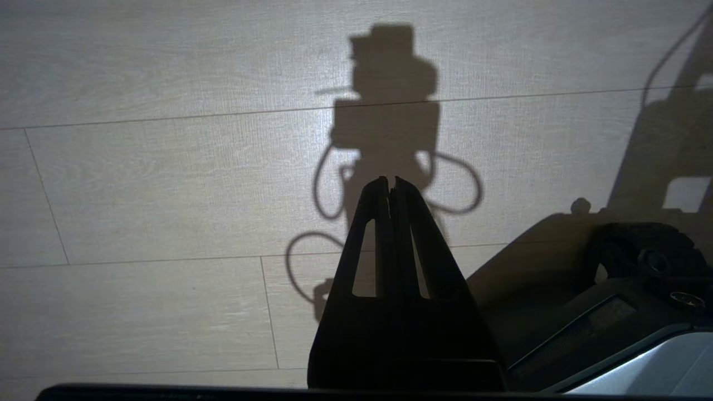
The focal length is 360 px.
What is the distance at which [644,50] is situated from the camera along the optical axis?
0.43 metres

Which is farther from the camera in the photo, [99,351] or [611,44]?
[99,351]

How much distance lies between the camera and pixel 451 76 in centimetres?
44.0

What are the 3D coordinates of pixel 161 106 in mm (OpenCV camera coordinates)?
(-249, -126, 456)

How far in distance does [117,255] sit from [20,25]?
30.7cm

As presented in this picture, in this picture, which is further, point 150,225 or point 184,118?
point 150,225

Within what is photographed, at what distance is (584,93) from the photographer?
443mm

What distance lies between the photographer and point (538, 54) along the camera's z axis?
43.1 cm

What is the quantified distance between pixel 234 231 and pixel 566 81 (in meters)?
0.47

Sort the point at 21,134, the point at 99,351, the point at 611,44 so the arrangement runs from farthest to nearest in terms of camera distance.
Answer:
the point at 99,351, the point at 21,134, the point at 611,44

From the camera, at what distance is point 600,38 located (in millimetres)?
425

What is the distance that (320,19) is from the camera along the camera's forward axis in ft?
1.39

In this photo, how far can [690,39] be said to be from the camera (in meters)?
0.42

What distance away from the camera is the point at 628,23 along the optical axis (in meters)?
0.42

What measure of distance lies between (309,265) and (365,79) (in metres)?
0.26

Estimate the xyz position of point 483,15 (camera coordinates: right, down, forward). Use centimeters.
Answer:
(14.6, -22.2, 42.0)

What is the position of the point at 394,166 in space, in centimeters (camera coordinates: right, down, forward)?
(4.8, -5.1, 47.4)

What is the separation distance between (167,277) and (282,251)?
179mm

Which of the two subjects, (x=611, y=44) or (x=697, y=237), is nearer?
(x=611, y=44)

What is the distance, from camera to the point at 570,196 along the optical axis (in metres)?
0.48

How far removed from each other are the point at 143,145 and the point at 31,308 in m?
0.33

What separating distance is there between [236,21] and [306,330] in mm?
432

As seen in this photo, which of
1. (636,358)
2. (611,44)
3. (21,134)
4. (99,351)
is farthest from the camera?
(99,351)
